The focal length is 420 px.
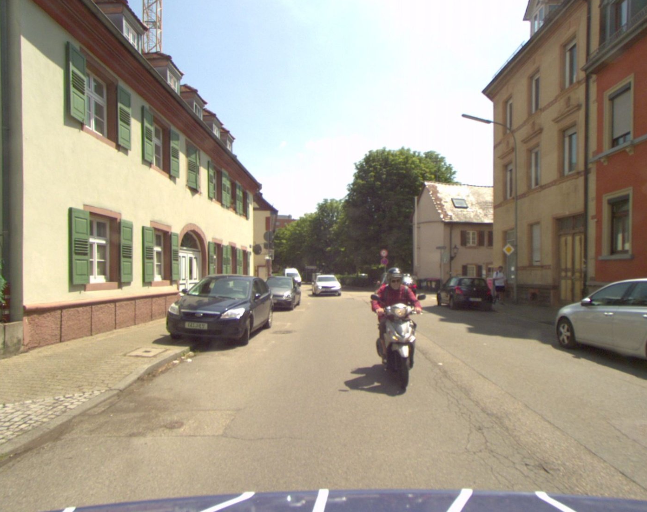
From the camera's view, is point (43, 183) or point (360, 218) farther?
point (360, 218)

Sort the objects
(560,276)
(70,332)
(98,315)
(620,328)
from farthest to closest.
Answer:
1. (560,276)
2. (98,315)
3. (70,332)
4. (620,328)

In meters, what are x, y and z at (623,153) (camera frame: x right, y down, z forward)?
(9.05, -3.03, 12.91)

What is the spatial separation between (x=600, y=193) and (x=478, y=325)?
6.05 m

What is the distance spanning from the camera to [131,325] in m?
11.1

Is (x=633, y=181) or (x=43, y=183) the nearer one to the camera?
(x=43, y=183)

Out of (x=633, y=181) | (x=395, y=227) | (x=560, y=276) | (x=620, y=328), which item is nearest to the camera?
(x=620, y=328)

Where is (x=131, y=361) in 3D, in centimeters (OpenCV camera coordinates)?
(-336, 186, 733)

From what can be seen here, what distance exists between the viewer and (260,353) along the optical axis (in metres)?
8.92

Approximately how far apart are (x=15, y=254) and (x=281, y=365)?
501 centimetres

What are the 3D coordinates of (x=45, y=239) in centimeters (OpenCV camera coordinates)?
(-527, -29, 806)

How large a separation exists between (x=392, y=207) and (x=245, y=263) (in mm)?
24557

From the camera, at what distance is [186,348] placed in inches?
350

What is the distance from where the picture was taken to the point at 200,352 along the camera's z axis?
8.75 metres

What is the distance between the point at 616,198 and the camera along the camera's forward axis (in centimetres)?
1320

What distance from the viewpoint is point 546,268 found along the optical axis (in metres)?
17.5

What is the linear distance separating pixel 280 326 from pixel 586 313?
836 centimetres

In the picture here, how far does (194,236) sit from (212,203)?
221 centimetres

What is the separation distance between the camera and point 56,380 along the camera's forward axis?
6190 mm

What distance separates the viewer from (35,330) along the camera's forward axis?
766 centimetres

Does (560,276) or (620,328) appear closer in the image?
(620,328)

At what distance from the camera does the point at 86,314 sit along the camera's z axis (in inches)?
362

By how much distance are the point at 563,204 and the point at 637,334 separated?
36.5 ft
